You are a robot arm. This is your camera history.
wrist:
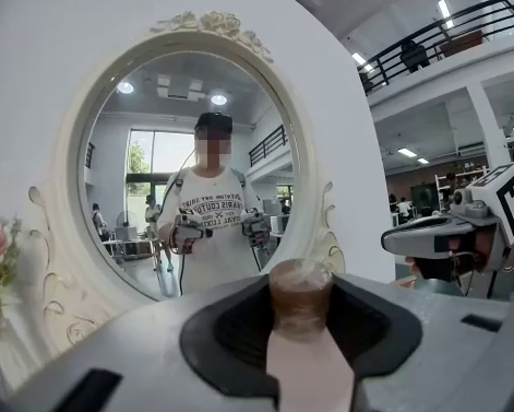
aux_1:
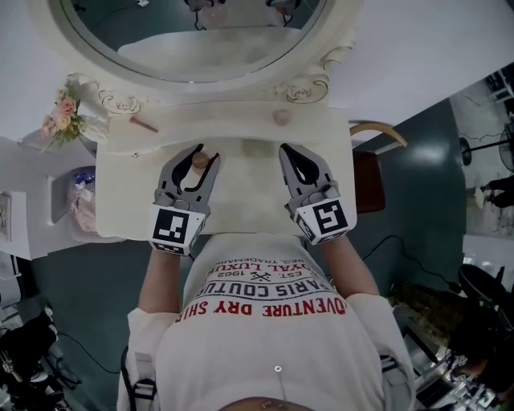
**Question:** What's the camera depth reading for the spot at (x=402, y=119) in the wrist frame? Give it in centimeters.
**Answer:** roughly 191 centimeters

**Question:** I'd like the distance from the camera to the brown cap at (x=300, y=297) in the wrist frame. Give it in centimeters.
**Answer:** roughly 8 centimeters

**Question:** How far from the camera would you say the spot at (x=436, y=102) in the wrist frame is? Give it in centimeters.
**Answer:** roughly 120 centimeters

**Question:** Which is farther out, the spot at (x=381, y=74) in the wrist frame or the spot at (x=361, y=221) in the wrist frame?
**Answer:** the spot at (x=381, y=74) in the wrist frame

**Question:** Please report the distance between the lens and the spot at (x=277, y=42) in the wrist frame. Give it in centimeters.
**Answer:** roughly 38 centimeters

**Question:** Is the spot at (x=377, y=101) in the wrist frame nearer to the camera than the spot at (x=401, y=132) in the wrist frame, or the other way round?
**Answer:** the spot at (x=377, y=101) in the wrist frame

